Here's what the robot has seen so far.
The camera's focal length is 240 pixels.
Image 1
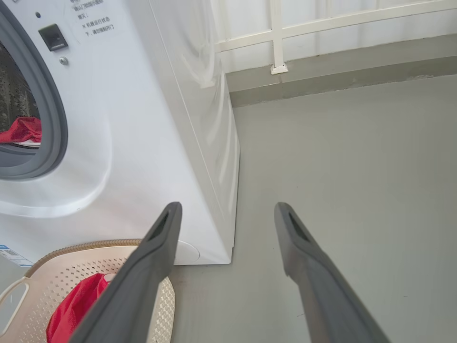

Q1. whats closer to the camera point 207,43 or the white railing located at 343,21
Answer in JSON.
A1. {"estimate": "point 207,43"}

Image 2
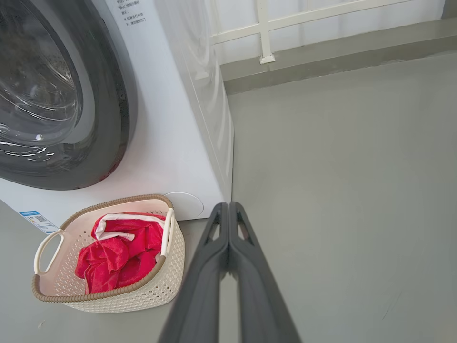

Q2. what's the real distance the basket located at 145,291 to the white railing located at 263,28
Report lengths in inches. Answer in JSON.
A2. {"estimate_in": 45.0}

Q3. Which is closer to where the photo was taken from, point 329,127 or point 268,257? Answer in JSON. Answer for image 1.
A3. {"estimate": "point 268,257"}

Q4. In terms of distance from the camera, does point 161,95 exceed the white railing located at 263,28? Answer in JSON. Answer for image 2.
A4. {"estimate": false}

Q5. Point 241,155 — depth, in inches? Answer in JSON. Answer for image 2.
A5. {"estimate_in": 30.2}

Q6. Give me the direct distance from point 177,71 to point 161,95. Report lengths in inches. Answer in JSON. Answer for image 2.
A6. {"estimate_in": 1.9}

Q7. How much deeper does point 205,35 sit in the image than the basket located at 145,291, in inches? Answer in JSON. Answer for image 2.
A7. {"estimate_in": 6.8}

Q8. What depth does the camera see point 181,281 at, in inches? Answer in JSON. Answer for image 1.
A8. {"estimate_in": 19.2}

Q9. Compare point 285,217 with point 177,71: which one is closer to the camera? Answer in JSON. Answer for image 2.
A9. {"estimate": "point 177,71"}

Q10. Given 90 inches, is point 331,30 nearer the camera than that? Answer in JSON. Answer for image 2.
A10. {"estimate": true}

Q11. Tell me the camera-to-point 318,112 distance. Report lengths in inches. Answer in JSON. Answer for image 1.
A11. {"estimate_in": 33.3}

